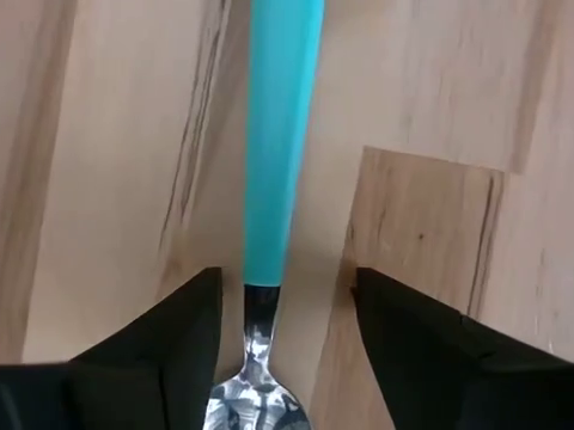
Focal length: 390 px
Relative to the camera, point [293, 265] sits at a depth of 4 in.
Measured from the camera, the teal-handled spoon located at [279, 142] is 4 in away.
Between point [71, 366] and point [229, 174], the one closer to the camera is point [71, 366].
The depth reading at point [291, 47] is 4 in.
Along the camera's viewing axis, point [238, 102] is 4 in out.
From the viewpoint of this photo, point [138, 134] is 4 in away.
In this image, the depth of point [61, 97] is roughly 4 in.
